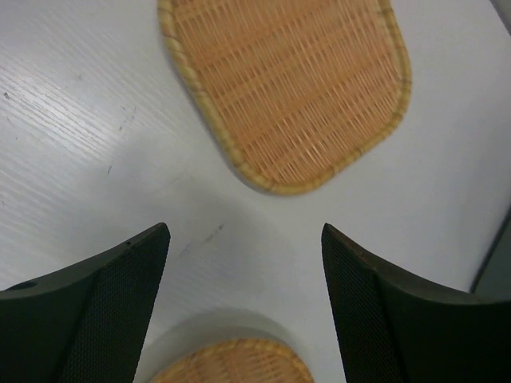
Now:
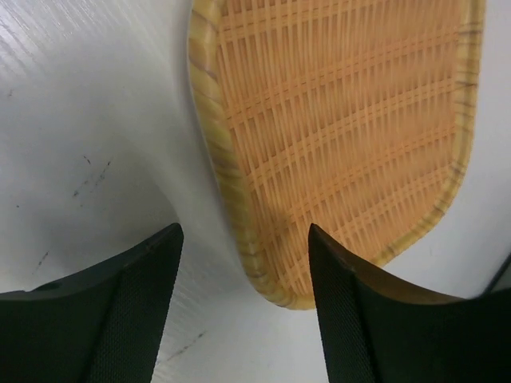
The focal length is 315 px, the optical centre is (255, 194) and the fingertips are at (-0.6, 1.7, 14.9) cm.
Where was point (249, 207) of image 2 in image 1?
[223, 118]
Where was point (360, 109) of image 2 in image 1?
[298, 50]
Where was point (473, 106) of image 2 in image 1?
[395, 27]
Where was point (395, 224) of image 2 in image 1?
[358, 130]
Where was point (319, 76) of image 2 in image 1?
[256, 32]
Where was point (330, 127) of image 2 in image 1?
[276, 66]
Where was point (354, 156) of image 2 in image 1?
[305, 84]
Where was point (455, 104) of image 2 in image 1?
[381, 30]
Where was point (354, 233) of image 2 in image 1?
[321, 140]
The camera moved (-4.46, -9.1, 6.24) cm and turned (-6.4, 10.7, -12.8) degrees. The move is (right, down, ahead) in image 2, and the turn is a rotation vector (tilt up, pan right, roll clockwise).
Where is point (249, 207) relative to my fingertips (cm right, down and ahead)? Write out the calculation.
In image 1: (223, 118)
Lens distortion: small
Corrected for the turn = (223, 118) rotated by (6.4, -10.7, 12.8) degrees = (183, 64)
Shift in y = 64 - 207 = -143 px
Pixels from centre = 64 - 194 = -130 px
Depth = (focal length * move down - pixels from centre * move ahead) / shift = (315 * (-9.1) - (-130) * 6.24) / (-143) = (-2866.5 - (-811.2)) / (-143) = -2055.3 / (-143) = 14.4 cm
Right of the camera = (x - centre x) * depth / focal length = (249 - 255) * 14.4 / 315 = -0.3 cm
Down from the camera = (y - centre y) * depth / focal length = (207 - 194) * 14.4 / 315 = 0.6 cm
Offset = (right, down, depth) - fingertips = (-0.3, 0.6, 14.4) - (-0.6, 1.7, 14.9) = (0.3, -1.1, -0.5) cm
Is that point where the fingertips would close? maybe
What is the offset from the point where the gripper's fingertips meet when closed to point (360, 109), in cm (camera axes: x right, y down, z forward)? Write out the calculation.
In image 1: (298, 50)
Lens distortion: small
Corrected for the turn = (298, 50) rotated by (6.4, -10.7, 12.8) degrees = (276, 16)
Shift in y = 16 - 109 = -93 px
Pixels from centre = 16 - 194 = -178 px
Depth = (focal length * move down - pixels from centre * move ahead) / shift = (315 * (-9.1) - (-178) * 6.24) / (-93) = (-2866.5 - (-1110.72)) / (-93) = -1755.78 / (-93) = 18.9 cm
Right of the camera = (x - centre x) * depth / focal length = (360 - 255) * 18.9 / 315 = 6.3 cm
Down from the camera = (y - centre y) * depth / focal length = (109 - 194) * 18.9 / 315 = -5.1 cm
Offset = (right, down, depth) - fingertips = (6.3, -5.1, 18.9) - (-0.6, 1.7, 14.9) = (6.9, -6.8, 4.0) cm
Is that point where the fingertips would close? no
